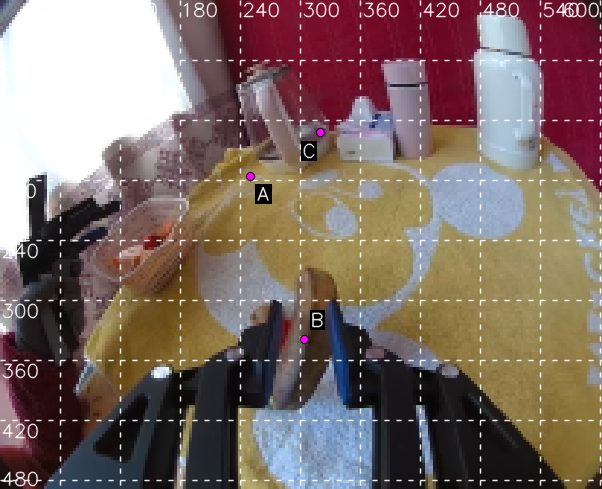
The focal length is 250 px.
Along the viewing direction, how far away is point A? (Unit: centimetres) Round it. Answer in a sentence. From the viewpoint of this photo, point A is 48 centimetres away.
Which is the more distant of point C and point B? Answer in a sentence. Of the pair point C and point B, the one farther out is point C.
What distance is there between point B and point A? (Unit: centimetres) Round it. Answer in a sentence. Point A lies at a distance from point B of about 42 centimetres.
